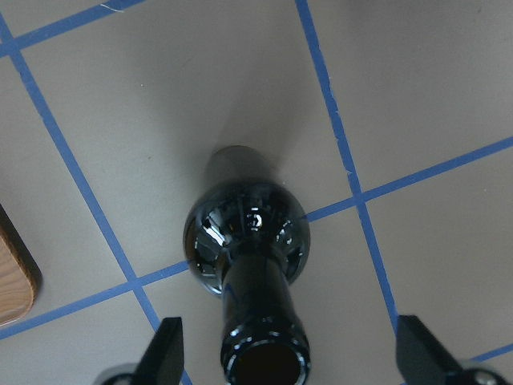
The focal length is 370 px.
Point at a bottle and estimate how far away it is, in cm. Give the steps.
Location: (246, 233)
Edge pixels: (189, 266), (304, 265)
Apparent size = √((304 − 189)² + (266 − 265)²) = 115 px
True size ≈ 6.3 cm
Distance = focal length × true size ÷ apparent size = 370 × 6.3 ÷ 115 = 20.3 cm
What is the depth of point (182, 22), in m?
0.312
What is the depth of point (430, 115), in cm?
35.2
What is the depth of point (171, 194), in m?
0.352
